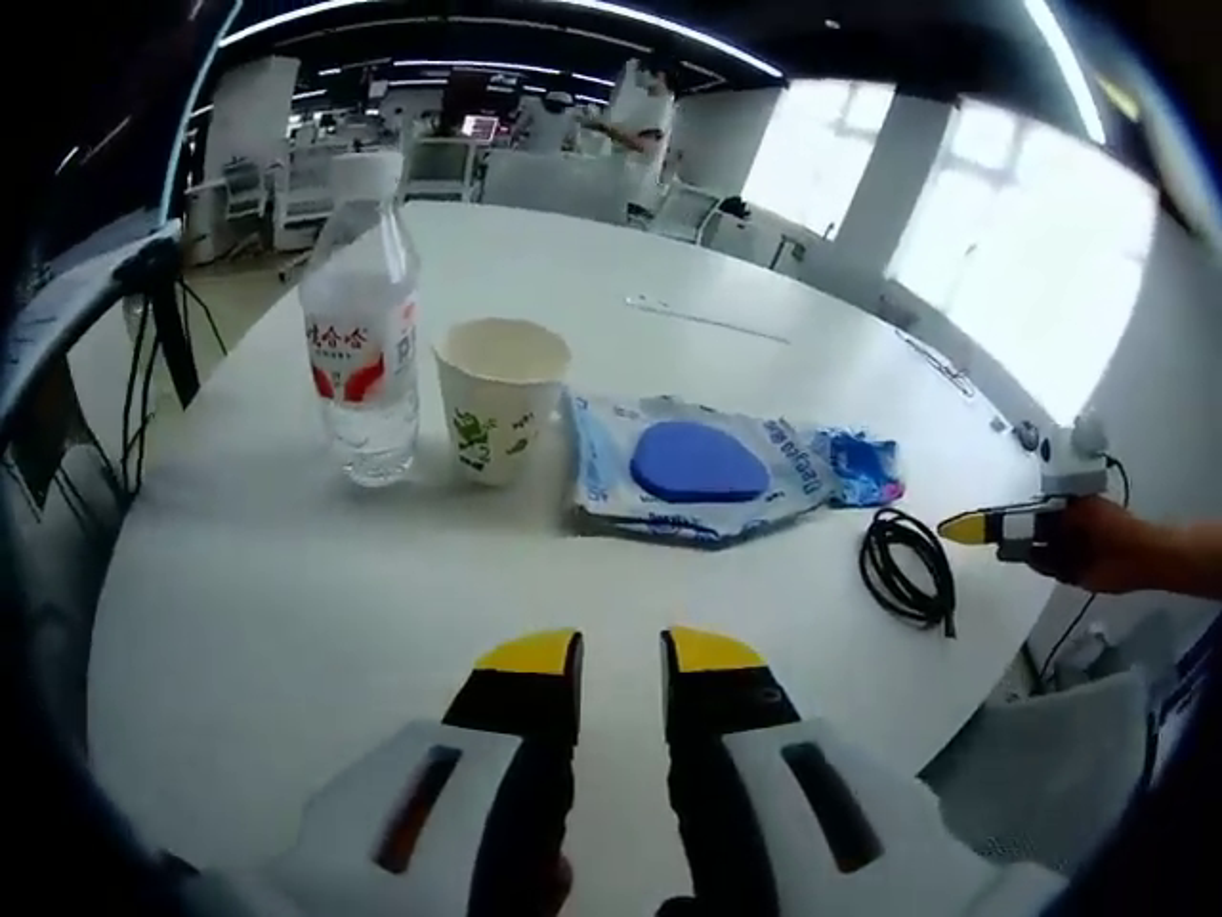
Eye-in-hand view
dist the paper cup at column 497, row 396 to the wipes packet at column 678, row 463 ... 14.0 centimeters
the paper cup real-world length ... 9.2 centimeters
